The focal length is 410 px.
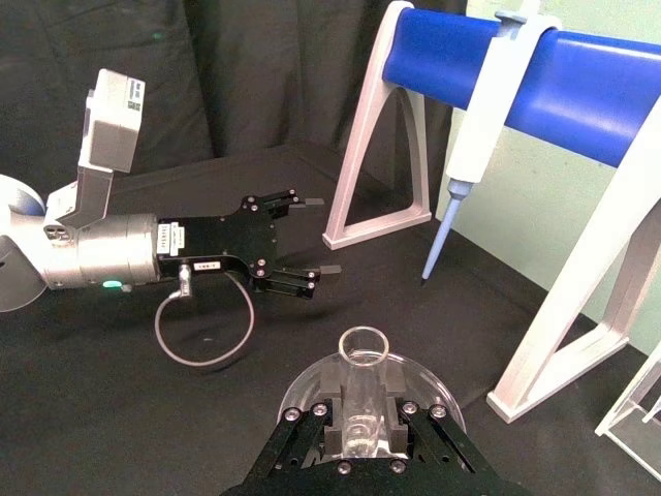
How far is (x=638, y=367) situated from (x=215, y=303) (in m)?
0.420

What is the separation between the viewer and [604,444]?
0.318 meters

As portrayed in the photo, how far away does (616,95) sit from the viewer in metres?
0.250

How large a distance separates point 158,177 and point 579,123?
63.0 centimetres

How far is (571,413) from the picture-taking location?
33.9cm

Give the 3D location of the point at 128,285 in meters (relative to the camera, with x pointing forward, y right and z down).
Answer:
(0.339, -0.169, 0.031)

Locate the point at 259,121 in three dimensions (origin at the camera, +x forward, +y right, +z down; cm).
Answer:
(76.6, -13.2, -24.0)

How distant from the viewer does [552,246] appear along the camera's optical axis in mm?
769

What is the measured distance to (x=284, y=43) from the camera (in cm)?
70.0

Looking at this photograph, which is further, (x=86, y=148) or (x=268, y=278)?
(x=268, y=278)

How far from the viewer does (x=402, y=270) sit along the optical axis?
0.497m

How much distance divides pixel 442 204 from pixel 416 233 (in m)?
0.417

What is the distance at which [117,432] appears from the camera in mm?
322

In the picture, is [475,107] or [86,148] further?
[475,107]

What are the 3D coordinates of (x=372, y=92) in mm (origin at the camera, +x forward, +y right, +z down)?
(439, 46, -169)

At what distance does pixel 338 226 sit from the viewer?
0.517m

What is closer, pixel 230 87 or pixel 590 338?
pixel 590 338

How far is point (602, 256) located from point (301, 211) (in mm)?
412

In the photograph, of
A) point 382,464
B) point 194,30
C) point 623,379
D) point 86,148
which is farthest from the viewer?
point 194,30

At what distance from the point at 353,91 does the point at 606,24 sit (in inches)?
16.21

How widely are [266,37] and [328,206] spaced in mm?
318

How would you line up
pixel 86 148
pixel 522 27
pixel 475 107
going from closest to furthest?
pixel 86 148 → pixel 522 27 → pixel 475 107

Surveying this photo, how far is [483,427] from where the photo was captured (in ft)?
1.085
